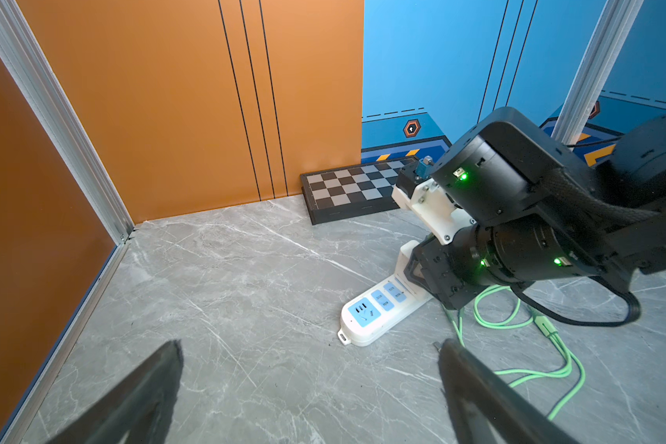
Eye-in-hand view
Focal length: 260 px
Operator: Project the fingertip-to-power strip vector onto the approach axis: how long is it?
Robot: Estimated 7.7 inches.
Operator: How far across, left or right, is the power strip from the jaws?
Robot: 3.3 inches to the right, approximately.
